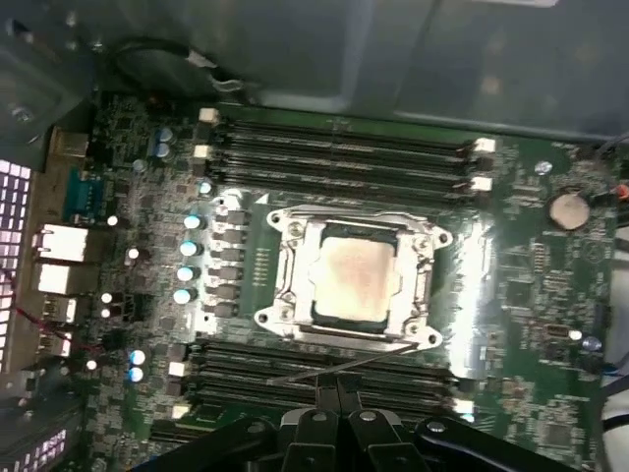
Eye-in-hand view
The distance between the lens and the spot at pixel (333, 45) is 6in.
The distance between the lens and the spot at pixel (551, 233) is 9in.
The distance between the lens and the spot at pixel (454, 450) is 4in.
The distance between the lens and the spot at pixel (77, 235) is 8in.
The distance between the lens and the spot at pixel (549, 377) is 8in.
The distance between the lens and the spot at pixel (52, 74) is 6in.
